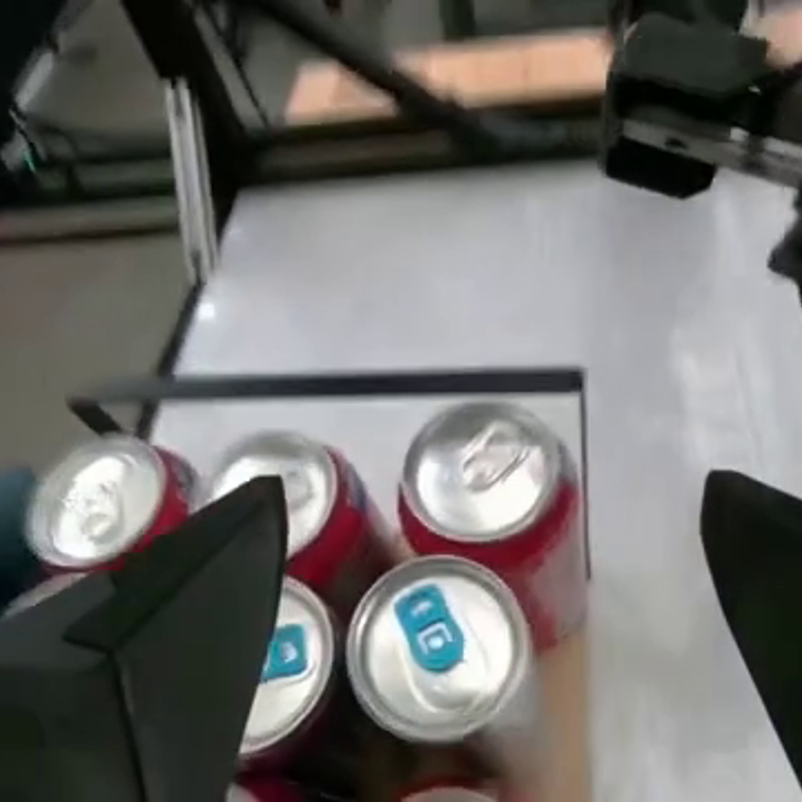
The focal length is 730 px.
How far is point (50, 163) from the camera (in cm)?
71.6
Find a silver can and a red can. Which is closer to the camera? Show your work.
Silver can: pixel (439, 636), depth ≈ 20.5 cm
Red can: pixel (341, 560), depth ≈ 25.2 cm
Depths: 20.5 < 25.2
Closer: silver can
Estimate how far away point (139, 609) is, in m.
0.066
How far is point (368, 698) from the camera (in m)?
0.198
